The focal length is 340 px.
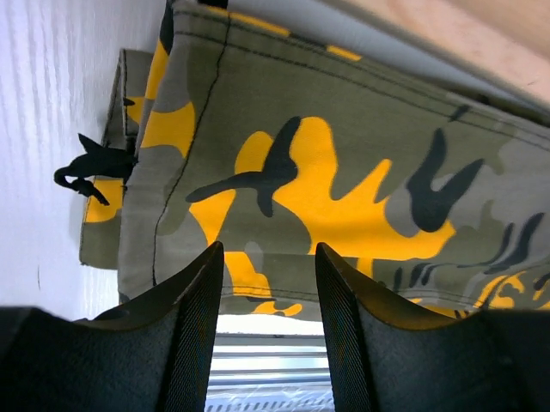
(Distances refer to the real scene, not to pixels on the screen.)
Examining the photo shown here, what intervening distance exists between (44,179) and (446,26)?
0.746 feet

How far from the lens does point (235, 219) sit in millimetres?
200

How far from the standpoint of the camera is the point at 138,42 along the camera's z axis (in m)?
0.17

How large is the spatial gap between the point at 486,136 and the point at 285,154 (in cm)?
13.3

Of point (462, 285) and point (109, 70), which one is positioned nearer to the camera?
point (109, 70)

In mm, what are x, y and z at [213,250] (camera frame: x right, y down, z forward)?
(-24, 16, 131)

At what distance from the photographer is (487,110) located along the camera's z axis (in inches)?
7.76

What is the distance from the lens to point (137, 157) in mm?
166

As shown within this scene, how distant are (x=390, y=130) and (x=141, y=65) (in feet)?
0.43

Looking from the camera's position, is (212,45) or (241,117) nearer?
(212,45)

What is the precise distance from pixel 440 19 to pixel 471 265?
0.22 m

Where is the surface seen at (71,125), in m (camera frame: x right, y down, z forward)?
(-0.112, -0.045, 0.184)

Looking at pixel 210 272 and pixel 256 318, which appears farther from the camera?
pixel 256 318

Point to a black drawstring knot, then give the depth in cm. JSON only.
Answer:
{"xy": [90, 167], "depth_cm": 17.9}

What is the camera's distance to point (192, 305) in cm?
9.0

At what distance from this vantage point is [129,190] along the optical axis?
173 mm

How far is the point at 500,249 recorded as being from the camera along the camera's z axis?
0.28 meters

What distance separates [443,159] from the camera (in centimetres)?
21.3
